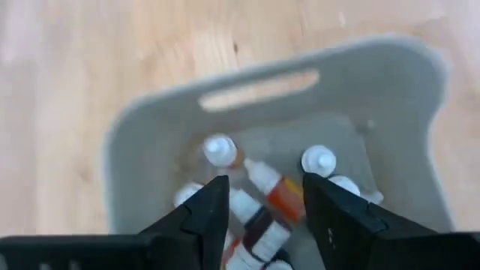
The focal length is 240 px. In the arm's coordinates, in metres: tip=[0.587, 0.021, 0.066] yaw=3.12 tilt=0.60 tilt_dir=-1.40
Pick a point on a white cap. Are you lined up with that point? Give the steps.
White cap: at (264, 175)
Spot straight below the gripper: (267, 184)
Error right in the picture ~ -0.002 m
Error up in the picture ~ 0.005 m
Picture right, in the arm's axes = (cos(yaw), sin(yaw)) = (cos(3.12), sin(3.12)) = (-1.000, 0.022)
Picture up, in the arm's axes = (-sin(yaw), cos(yaw)) = (-0.022, -1.000)
Move = error right * picture right + error up * picture up = -0.002 * (-1.000, 0.022) + 0.005 * (-0.022, -1.000) = (0.002, -0.005) m
New position = tip + move = (0.587, 0.021) + (0.002, -0.005) = (0.589, 0.016) m
Length of the move = sqrt(0.002**2 + (-0.005)**2) = 0.005 m
Lined up (within 0.02 m)? 0.005 < 0.02, so yes
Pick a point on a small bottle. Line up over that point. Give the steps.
Small bottle: at (282, 191)
Spot straight below the gripper: (267, 184)
Error right in the picture ~ 0.008 m
Error up in the picture ~ -0.005 m
Picture right, in the arm's axes = (cos(yaw), sin(yaw)) = (cos(3.12), sin(3.12)) = (-1.000, 0.022)
Picture up, in the arm's axes = (-sin(yaw), cos(yaw)) = (-0.022, -1.000)
Move = error right * picture right + error up * picture up = 0.008 * (-1.000, 0.022) + (-0.005) * (-0.022, -1.000) = (-0.008, 0.005) m
New position = tip + move = (0.587, 0.021) + (-0.008, 0.005) = (0.579, 0.026) m
Length of the move = sqrt((-0.008)**2 + 0.005**2) = 0.009 m
Lined up before the move (within 0.02 m)? 0.009 < 0.02, so yes
